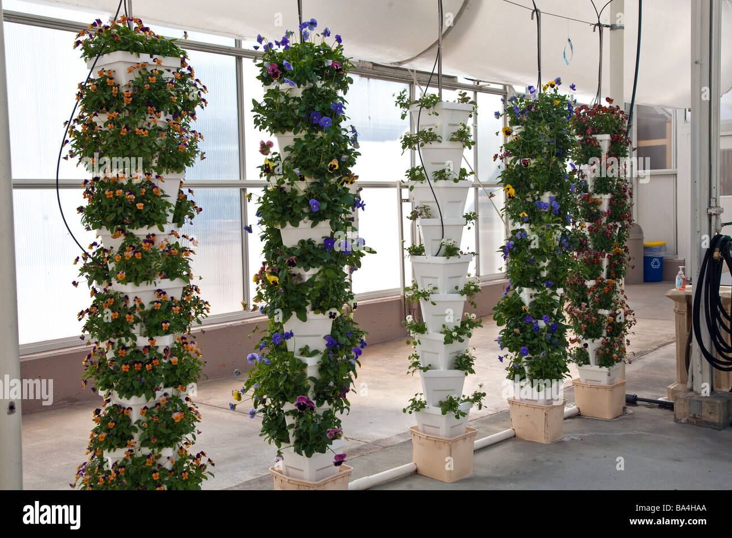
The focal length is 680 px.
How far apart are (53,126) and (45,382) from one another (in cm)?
210

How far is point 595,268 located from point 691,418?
1210 millimetres

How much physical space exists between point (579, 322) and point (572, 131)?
4.62 feet

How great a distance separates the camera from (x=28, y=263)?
546 cm

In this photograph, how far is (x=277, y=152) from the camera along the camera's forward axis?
114 inches

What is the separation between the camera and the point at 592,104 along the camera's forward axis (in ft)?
16.6

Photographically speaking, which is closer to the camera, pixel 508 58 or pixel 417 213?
pixel 417 213

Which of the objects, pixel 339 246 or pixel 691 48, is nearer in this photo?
pixel 339 246

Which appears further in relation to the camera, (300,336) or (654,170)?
(654,170)

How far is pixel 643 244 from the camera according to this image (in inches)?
489

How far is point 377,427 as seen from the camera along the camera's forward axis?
16.3ft

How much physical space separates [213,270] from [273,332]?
396cm

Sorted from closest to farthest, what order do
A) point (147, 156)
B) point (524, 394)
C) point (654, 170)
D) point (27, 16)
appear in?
point (147, 156) < point (524, 394) < point (27, 16) < point (654, 170)

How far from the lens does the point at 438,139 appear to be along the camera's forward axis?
3653 millimetres

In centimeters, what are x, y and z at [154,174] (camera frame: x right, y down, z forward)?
(-81, -36, 260)

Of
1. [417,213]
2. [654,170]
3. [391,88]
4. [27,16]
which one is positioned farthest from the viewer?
[654,170]

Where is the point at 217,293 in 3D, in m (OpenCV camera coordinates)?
(-1.46, 0.24, 6.68)

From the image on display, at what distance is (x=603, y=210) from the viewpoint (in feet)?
16.0

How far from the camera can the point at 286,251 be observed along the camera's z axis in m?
2.82

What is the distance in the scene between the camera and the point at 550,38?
521 cm

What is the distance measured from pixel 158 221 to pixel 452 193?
1708 millimetres

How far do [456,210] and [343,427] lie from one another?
2039mm

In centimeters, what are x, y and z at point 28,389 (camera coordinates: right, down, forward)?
(-270, 96, 542)
